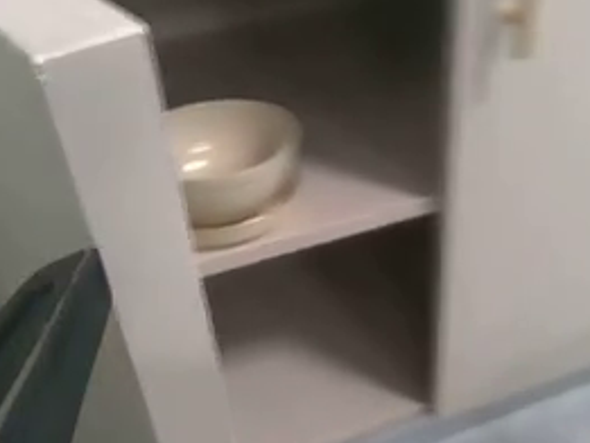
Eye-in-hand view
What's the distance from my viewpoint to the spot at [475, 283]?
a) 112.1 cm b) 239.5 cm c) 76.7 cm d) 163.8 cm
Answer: c) 76.7 cm
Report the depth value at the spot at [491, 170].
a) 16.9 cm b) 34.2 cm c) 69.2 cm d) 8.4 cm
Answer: c) 69.2 cm
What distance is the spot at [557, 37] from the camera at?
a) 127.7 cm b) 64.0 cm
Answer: b) 64.0 cm
